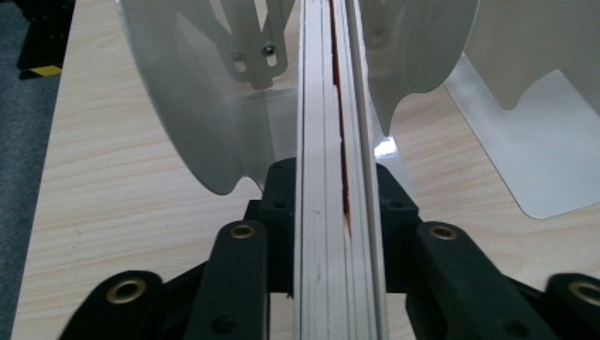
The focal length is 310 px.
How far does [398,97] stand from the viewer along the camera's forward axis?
0.158 m

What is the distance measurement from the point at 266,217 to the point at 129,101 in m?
0.223

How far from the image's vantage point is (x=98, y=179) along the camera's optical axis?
0.220 meters

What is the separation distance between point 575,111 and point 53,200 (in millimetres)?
375

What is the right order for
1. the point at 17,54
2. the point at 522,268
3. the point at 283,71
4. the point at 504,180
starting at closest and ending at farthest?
the point at 522,268, the point at 504,180, the point at 283,71, the point at 17,54

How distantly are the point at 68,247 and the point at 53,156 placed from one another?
0.077 metres

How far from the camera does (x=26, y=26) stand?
3.972ft

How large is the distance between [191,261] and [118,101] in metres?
0.152

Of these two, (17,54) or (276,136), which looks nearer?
(276,136)

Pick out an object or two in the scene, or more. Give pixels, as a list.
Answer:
- book (331, 106)
- rack divider (191, 106)

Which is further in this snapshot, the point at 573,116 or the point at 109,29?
the point at 109,29

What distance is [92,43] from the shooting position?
28.2cm

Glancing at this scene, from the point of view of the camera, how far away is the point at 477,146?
8.31 inches

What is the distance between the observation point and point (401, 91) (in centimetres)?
15.2

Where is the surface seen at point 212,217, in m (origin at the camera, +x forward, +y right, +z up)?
(0.202, -0.057, -0.031)

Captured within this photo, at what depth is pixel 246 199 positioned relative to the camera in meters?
0.206

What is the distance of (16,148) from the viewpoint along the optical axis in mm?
967

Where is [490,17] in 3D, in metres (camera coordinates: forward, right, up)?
(0.191, 0.119, 0.095)
